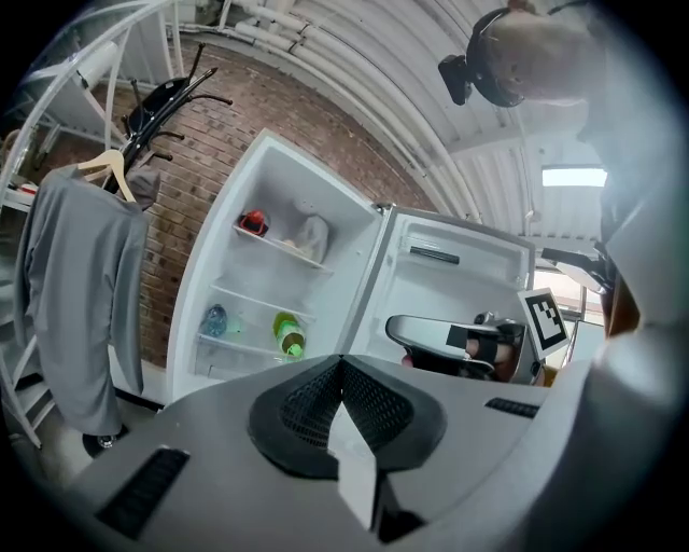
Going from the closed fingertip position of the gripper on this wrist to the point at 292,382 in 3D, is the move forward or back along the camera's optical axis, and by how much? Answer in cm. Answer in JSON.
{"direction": "back", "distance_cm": 3.9}

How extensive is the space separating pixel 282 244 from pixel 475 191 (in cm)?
239.7

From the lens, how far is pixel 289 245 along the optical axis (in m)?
0.526

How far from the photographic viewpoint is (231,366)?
0.442 meters

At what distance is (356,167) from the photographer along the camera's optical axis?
113.5 cm

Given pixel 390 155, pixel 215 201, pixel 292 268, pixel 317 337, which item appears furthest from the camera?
pixel 390 155

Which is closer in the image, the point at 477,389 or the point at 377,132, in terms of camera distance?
the point at 477,389

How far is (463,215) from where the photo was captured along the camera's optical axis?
1.697 meters

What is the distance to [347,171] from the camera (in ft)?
3.597

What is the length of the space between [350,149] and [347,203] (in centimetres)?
93.7

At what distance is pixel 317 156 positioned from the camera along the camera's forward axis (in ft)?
3.165

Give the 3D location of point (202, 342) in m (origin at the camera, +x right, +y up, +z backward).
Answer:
(-0.445, -0.211, -0.399)

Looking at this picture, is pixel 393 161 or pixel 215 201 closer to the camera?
pixel 215 201

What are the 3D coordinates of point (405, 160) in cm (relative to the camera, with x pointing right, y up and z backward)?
(59.9, 111.8, -132.0)

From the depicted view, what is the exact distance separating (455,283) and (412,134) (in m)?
1.507

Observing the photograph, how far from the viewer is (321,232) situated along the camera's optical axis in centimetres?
68.6

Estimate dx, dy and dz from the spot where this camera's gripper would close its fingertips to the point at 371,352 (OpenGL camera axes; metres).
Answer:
(0.072, -0.160, -0.316)

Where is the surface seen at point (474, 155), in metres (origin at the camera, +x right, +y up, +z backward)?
(1.271, 1.167, -1.105)

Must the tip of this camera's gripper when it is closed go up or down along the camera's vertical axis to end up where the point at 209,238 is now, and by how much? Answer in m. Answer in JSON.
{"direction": "up", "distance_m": 0.137}

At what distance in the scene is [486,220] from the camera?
1.956 m

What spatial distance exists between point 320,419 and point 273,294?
31.29 inches

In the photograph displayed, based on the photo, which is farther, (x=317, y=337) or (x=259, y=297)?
(x=259, y=297)

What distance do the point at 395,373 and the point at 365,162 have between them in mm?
1478

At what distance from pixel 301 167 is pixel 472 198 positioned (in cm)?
200.2

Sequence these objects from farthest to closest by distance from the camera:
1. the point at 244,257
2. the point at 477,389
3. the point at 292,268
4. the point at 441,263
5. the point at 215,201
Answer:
the point at 292,268 → the point at 244,257 → the point at 441,263 → the point at 215,201 → the point at 477,389

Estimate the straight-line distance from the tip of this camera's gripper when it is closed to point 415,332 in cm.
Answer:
6.2

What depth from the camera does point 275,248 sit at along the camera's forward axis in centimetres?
78.4
